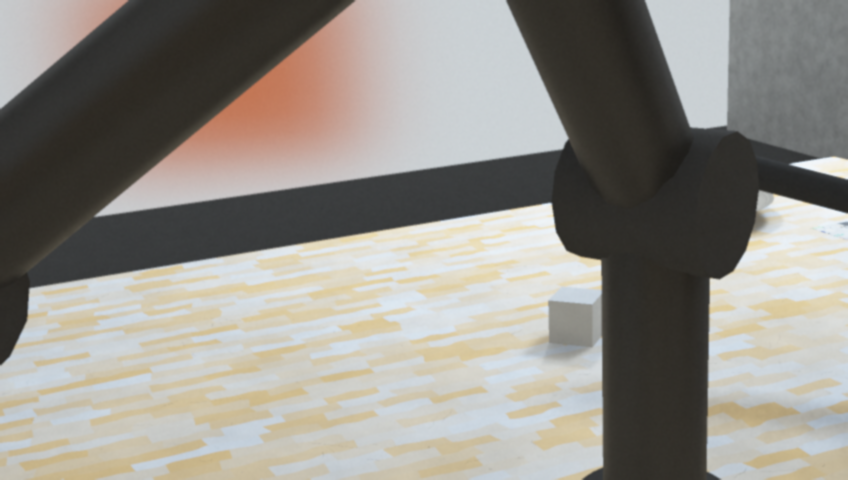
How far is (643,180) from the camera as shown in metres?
0.49

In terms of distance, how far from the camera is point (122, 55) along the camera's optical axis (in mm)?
389

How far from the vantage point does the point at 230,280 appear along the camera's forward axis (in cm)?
104.5

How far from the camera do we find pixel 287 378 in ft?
2.70

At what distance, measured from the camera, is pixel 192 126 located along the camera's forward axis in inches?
16.03

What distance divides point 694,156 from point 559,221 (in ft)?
0.22

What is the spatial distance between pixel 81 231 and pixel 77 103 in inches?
182.42

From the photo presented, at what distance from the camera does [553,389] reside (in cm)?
78.4

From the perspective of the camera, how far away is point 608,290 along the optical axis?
53.2 centimetres

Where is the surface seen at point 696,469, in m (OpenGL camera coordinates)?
(0.123, -0.104, -0.545)

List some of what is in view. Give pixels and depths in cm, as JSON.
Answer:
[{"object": "block", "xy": [575, 316], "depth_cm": 85.0}]

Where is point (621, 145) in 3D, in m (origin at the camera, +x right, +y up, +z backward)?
(0.078, 0.037, -0.476)

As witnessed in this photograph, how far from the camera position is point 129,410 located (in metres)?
0.78

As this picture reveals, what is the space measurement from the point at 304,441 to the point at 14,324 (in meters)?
0.32

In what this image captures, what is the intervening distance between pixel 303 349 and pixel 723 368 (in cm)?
29.6

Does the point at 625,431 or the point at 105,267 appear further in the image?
the point at 105,267

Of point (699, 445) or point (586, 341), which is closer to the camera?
point (699, 445)

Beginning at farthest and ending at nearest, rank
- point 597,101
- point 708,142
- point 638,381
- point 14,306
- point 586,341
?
point 586,341
point 638,381
point 708,142
point 597,101
point 14,306
